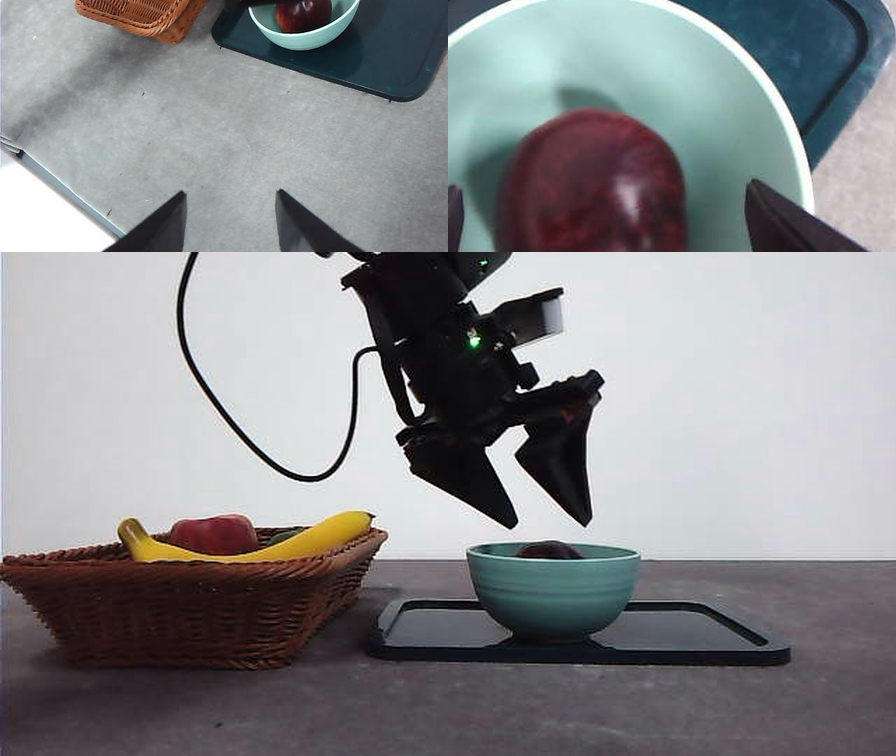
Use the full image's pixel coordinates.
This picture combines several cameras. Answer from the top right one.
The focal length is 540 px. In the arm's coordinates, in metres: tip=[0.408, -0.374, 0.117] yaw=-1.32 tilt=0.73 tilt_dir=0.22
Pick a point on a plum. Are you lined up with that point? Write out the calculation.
Plum: at (592, 213)
Going straight down, the gripper lands at: (607, 213)
Gap right in the image ≈ -0.005 m
Gap up in the image ≈ 0.000 m
Image right, in the arm's axes = (cos(yaw), sin(yaw)) = (cos(-1.32), sin(-1.32)) = (0.248, -0.969)
Image up, in the arm's axes = (-sin(yaw), cos(yaw)) = (0.969, 0.248)
Move = gap right × image right + gap up × image up = -0.005 × (0.248, -0.969) + 0.000 × (0.969, 0.248) = (-0.001, 0.005) m
Target = tip + move = (0.408, -0.374) + (-0.001, 0.005) = (0.407, -0.369) m
Distance to move = √((-0.001)² + 0.005²) = 0.005 m
Lined up (within 0.02 m)? 0.005 < 0.02, so yes
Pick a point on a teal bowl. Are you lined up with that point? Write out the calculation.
Teal bowl: at (473, 81)
Going straight down, the gripper lands at: (607, 213)
Gap right in the image ≈ -0.044 m
Gap up in the image ≈ 0.043 m
Image right, in the arm's axes = (cos(yaw), sin(yaw)) = (cos(-1.32), sin(-1.32)) = (0.248, -0.969)
Image up, in the arm's axes = (-sin(yaw), cos(yaw)) = (0.969, 0.248)
Move = gap right × image right + gap up × image up = -0.044 × (0.248, -0.969) + 0.043 × (0.969, 0.248) = (0.031, 0.053) m
Target = tip + move = (0.408, -0.374) + (0.031, 0.053) = (0.439, -0.321) m
Distance to move = √(0.031² + 0.053²) = 0.061 m
Lined up (within 0.02 m)? 0.061 ≥ 0.02, so no
